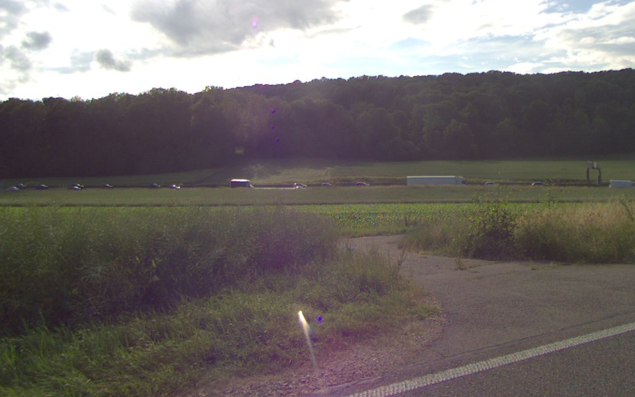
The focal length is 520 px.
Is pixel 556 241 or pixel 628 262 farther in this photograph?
pixel 556 241

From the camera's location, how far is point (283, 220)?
28.1 feet

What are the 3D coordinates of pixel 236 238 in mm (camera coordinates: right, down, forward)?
(-1212, 560, 7615)

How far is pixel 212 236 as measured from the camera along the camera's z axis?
6.81 metres

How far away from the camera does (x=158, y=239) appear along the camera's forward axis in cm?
606

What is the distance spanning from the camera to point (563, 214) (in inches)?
534

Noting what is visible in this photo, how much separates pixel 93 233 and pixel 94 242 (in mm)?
130

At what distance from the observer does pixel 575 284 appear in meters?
7.42

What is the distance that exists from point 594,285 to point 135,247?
6027mm

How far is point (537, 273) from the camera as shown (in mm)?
8714

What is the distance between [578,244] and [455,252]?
2.74m

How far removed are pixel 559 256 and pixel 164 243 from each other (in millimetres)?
8967

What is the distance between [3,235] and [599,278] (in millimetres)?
7763

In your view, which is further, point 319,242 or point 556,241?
point 556,241

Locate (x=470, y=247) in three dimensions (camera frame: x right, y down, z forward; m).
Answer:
(3.59, 1.11, 12.65)

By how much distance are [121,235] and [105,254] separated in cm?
41

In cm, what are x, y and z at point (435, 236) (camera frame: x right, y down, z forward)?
(329, 102, 1499)

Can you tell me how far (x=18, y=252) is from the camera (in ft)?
15.5

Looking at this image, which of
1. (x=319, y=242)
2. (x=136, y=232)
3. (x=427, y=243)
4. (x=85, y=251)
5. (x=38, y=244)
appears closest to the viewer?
(x=38, y=244)

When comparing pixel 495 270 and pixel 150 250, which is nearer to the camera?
pixel 150 250

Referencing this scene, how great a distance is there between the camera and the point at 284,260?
27.0 feet

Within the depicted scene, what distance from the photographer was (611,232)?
11.2 metres

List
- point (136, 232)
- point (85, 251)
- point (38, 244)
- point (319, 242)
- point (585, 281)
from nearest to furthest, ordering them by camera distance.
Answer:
point (38, 244), point (85, 251), point (136, 232), point (585, 281), point (319, 242)
